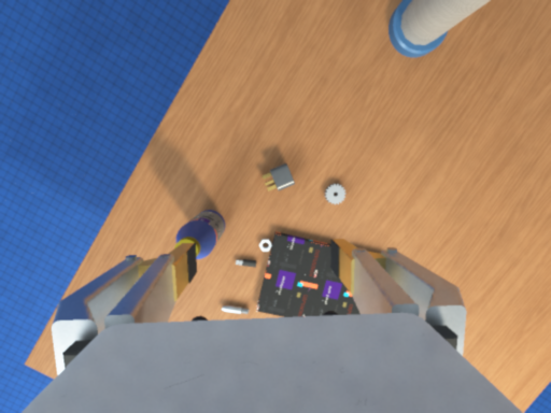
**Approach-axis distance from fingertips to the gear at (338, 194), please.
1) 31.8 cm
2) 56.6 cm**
1

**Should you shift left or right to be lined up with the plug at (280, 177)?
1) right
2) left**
1

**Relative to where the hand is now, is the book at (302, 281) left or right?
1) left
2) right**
2

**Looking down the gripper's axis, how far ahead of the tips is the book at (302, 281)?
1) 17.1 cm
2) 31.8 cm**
2

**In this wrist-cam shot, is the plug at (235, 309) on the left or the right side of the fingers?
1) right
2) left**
2

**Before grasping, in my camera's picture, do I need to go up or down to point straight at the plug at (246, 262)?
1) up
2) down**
2

